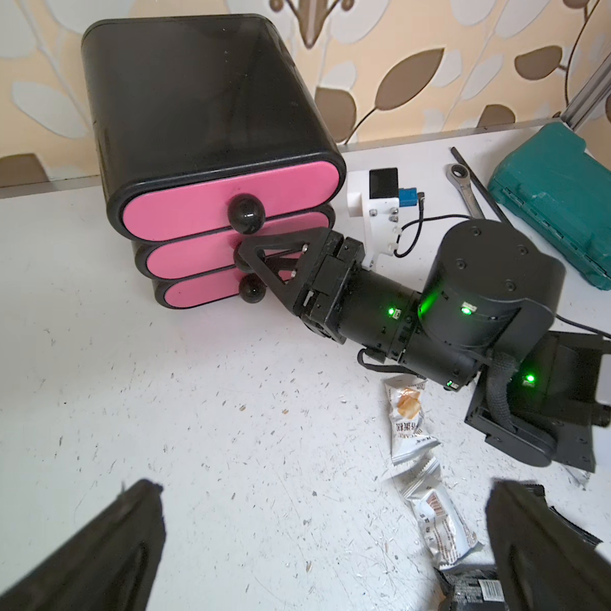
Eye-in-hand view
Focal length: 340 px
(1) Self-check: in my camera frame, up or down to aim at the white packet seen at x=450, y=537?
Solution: down
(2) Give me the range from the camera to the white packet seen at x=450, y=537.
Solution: roughly 338 millimeters
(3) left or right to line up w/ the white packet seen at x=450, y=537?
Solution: right
